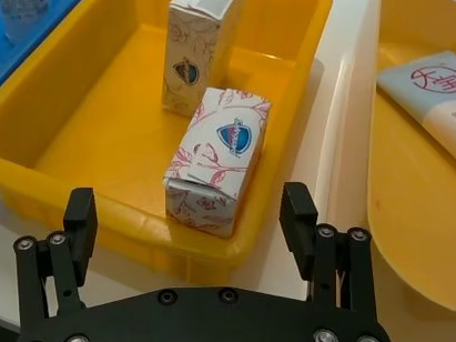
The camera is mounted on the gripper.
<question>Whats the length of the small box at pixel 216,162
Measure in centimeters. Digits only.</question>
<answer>6.9</answer>
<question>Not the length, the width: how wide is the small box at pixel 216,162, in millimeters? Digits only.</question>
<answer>34</answer>
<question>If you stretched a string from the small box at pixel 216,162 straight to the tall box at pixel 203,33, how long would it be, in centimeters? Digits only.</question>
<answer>11.1</answer>
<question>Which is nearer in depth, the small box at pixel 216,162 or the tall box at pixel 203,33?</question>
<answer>small box</answer>
